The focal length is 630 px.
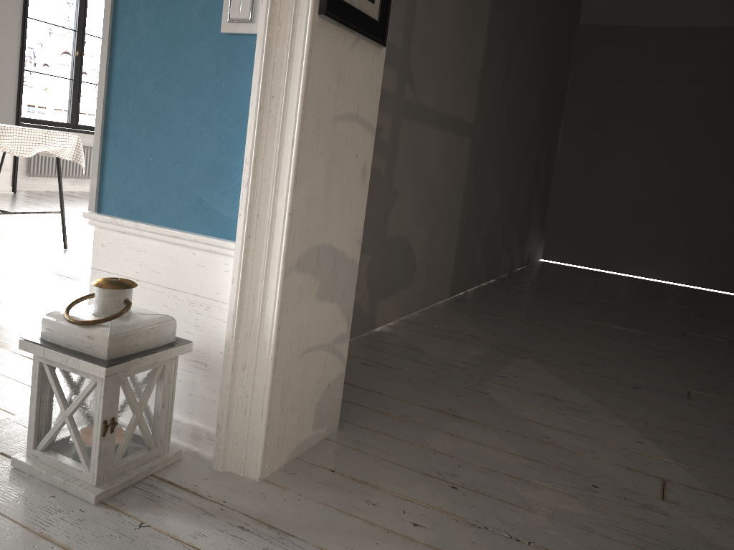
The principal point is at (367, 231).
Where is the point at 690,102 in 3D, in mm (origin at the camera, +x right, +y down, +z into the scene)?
(3314, -1329, 6493)

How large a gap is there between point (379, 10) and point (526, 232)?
4749 mm

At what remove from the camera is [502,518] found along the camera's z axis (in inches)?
62.7

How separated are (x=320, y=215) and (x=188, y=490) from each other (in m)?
0.76

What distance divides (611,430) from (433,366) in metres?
0.77

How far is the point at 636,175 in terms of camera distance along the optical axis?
22.1 ft

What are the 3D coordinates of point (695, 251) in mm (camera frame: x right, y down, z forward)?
(3385, 206, 6531)

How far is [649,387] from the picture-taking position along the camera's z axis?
2868 mm

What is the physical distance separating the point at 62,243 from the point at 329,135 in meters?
3.57

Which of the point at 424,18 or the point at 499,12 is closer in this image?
the point at 424,18

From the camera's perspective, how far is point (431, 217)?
3732 millimetres

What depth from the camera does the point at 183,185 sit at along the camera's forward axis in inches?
68.1

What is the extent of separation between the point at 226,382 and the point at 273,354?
15 cm

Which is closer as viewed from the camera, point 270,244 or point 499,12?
point 270,244

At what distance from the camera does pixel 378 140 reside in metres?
2.94

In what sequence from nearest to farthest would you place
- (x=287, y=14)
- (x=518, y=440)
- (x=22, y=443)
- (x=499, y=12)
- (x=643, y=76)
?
(x=287, y=14), (x=22, y=443), (x=518, y=440), (x=499, y=12), (x=643, y=76)

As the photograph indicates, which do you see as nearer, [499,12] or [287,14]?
[287,14]

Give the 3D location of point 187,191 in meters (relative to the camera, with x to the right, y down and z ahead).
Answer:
(-0.49, -0.11, 1.72)

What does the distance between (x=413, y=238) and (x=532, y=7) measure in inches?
103

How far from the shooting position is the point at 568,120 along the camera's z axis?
7.03 meters

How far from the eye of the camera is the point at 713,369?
3313 mm

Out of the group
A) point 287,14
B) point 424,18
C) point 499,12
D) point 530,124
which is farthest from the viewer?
point 530,124

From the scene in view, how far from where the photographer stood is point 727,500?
1850 mm
